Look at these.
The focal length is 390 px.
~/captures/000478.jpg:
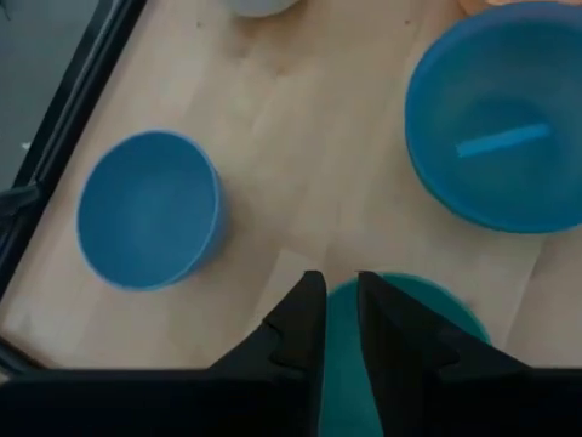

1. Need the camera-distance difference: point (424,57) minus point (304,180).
-109 mm.
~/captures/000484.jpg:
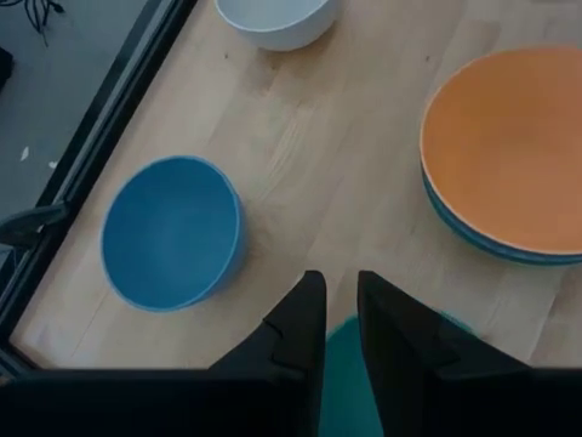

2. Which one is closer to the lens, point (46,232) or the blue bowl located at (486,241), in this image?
The blue bowl located at (486,241).
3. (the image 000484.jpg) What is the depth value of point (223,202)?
414 mm.
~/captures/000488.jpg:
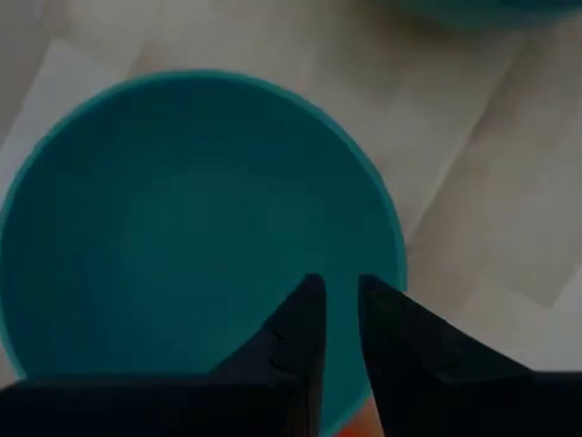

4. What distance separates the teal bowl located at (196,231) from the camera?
195 mm.
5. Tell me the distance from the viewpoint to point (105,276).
181 mm.
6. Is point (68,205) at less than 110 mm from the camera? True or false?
False.
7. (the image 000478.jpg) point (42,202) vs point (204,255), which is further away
Point (42,202).
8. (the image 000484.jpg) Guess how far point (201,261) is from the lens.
420 mm.
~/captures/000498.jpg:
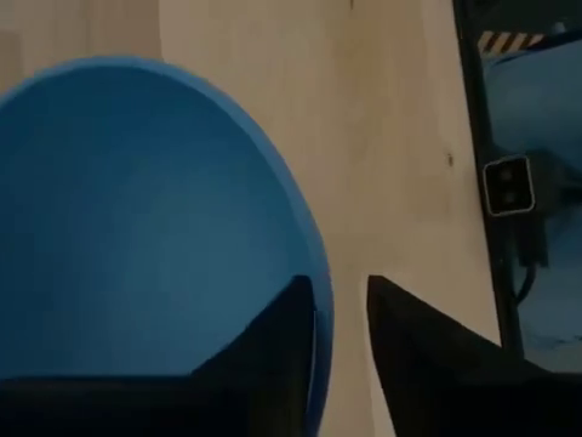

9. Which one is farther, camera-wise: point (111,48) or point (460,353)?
Point (111,48).
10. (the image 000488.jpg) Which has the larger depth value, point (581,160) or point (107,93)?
Point (581,160).
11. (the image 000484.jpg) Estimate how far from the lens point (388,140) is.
402 mm.
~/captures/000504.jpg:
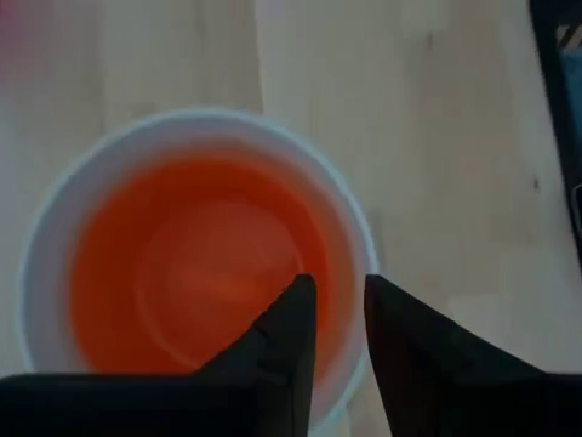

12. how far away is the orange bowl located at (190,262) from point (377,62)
237 mm.
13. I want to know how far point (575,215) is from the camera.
308 mm.
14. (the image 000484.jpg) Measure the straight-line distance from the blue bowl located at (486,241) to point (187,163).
278 mm.
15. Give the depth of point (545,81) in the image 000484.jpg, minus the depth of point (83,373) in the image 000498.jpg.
147 mm.
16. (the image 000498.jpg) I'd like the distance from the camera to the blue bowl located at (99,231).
160 mm.
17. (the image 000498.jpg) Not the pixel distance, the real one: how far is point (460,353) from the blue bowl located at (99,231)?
143 mm.
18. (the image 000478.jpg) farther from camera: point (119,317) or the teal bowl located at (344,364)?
Point (119,317).
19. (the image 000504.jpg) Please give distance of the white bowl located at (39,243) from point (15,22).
278 mm.
